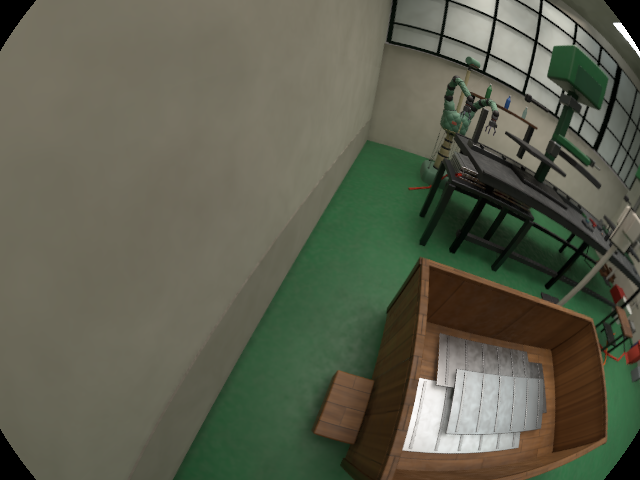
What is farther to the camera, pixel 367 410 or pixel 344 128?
pixel 344 128

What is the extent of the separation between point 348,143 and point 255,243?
1.803 metres

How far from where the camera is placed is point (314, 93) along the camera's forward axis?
100.5 cm

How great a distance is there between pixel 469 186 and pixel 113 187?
192.2 centimetres

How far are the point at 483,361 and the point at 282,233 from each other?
1.529 meters

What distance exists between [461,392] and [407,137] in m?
3.833

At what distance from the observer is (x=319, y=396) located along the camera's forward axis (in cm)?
100.6

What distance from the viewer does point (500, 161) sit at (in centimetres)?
159.5

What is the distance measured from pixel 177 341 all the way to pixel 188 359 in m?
0.136

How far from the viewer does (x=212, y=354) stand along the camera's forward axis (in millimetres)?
808

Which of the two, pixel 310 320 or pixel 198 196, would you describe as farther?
pixel 310 320

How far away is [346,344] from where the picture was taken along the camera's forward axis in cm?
124.3

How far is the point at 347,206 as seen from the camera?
7.286ft

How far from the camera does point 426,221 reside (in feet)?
7.193

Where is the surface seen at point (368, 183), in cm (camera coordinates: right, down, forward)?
(58.6, -68.3, 260.6)

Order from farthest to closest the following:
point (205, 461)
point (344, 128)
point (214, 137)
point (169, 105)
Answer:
point (344, 128) → point (205, 461) → point (214, 137) → point (169, 105)

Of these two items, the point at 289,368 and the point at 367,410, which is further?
the point at 289,368

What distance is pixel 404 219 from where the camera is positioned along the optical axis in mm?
2170

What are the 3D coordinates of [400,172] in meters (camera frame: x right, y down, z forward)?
(1.149, -0.964, 2.960)

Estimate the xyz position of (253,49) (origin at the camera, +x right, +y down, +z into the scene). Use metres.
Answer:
(-0.197, -0.566, 0.475)

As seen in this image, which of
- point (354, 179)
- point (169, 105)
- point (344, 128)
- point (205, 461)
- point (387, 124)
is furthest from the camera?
point (387, 124)

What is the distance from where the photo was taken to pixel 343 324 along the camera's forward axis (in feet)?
4.389

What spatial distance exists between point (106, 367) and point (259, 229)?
2.628 ft
